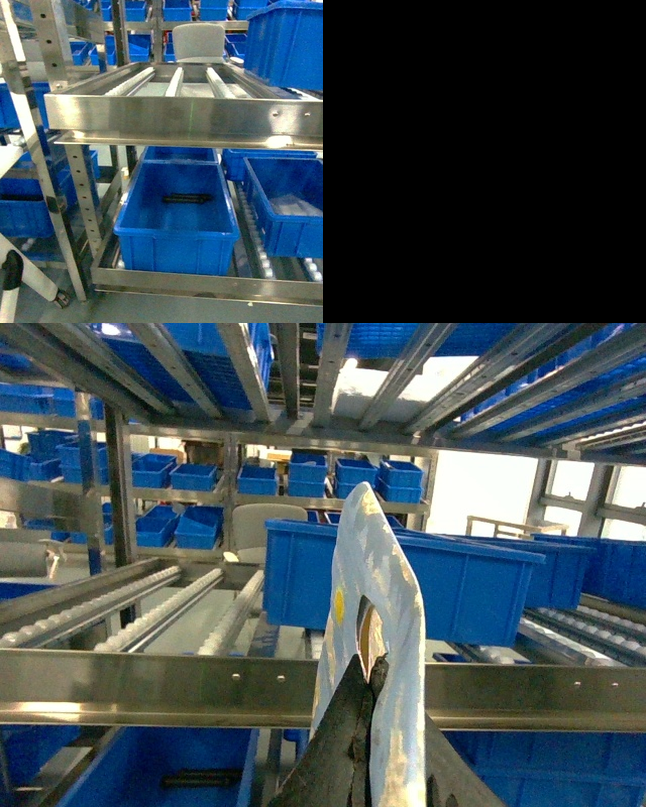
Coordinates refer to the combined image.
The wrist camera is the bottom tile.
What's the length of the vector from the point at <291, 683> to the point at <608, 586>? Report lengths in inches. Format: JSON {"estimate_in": 38.3}
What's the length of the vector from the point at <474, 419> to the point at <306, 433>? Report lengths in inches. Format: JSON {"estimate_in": 18.3}
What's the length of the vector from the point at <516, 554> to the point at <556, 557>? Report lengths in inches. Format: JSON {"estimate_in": 18.0}
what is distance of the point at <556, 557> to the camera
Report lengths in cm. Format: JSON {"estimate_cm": 103.5}
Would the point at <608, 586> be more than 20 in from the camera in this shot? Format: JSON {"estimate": true}
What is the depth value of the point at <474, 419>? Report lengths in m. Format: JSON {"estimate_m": 1.064}
